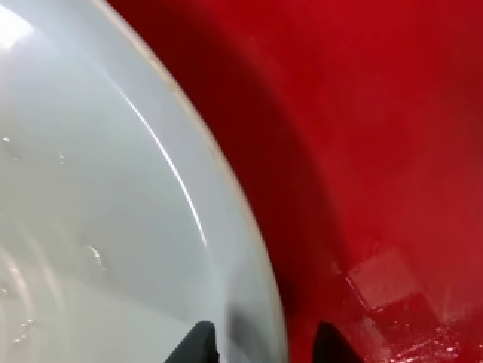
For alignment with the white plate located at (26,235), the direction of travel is left.
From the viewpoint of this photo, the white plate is ten centimetres away.
